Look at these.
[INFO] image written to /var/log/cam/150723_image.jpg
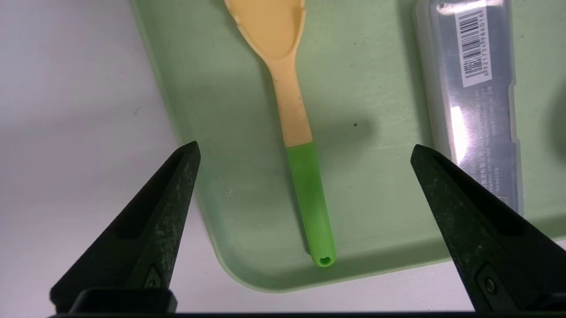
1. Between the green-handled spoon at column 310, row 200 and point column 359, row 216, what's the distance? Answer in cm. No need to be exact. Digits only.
4
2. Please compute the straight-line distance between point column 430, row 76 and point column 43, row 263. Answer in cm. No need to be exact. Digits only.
24
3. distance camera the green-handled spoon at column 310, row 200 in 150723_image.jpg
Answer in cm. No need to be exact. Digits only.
15
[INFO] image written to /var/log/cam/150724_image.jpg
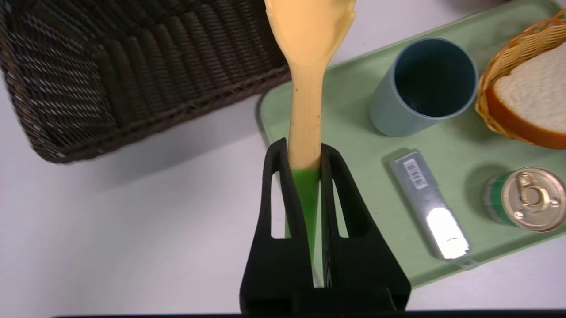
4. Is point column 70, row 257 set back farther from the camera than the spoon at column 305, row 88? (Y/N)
Y
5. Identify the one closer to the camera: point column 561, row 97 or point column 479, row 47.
point column 561, row 97
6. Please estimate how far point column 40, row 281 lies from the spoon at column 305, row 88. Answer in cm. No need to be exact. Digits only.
42
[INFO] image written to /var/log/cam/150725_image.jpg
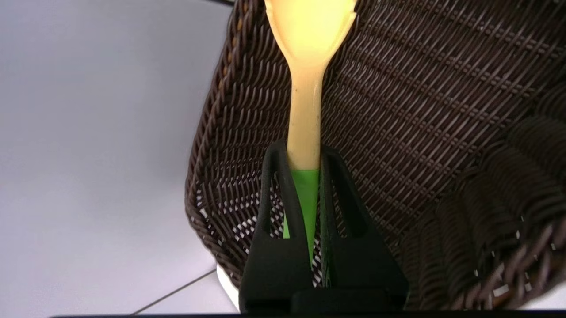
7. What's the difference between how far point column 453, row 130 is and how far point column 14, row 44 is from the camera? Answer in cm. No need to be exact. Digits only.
7
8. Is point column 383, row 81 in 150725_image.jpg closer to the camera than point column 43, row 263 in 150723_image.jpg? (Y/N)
N
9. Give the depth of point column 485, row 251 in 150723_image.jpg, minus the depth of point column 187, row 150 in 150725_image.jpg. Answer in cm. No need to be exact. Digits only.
-15
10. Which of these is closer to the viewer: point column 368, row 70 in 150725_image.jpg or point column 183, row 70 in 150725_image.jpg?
point column 183, row 70 in 150725_image.jpg
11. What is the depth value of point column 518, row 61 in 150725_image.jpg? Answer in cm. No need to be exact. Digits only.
16
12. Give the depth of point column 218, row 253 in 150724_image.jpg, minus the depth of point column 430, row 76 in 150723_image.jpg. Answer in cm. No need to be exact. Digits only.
20
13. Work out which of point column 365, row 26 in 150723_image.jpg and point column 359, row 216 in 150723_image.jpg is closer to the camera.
point column 365, row 26 in 150723_image.jpg
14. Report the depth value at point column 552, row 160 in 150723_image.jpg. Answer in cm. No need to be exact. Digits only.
16
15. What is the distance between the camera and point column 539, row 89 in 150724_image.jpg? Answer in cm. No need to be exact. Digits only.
28
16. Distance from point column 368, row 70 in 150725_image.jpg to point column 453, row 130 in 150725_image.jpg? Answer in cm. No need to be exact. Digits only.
8
